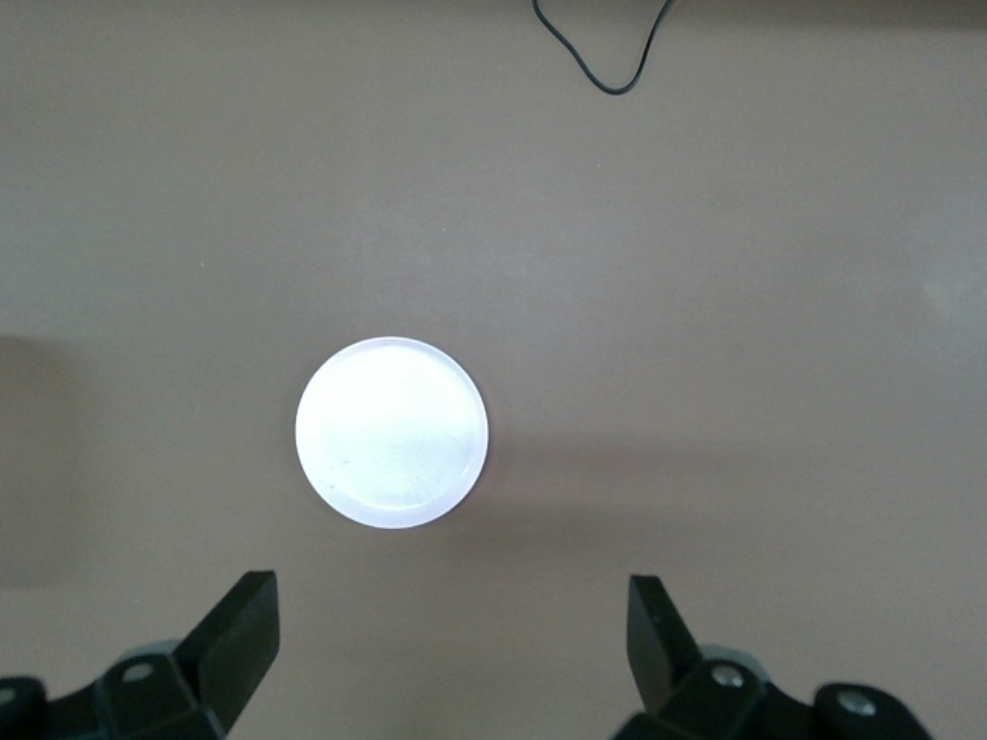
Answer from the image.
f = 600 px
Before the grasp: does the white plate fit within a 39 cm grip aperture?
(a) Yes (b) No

(a)

